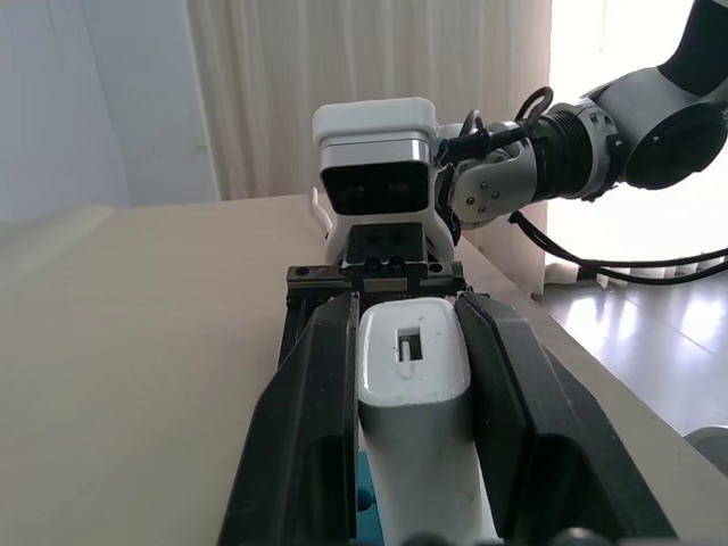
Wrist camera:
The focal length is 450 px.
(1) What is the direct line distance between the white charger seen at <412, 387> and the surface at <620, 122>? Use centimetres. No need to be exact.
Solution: It's about 29 centimetres.
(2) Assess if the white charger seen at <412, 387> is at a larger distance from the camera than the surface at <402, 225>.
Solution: No
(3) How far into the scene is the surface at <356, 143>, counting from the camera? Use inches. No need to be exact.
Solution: 6 inches or so.
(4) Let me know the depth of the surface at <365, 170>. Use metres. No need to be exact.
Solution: Close to 0.16 metres.
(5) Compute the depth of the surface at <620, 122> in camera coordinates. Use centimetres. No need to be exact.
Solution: Estimated at 28 centimetres.
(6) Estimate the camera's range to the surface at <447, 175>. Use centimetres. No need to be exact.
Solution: 27 centimetres.
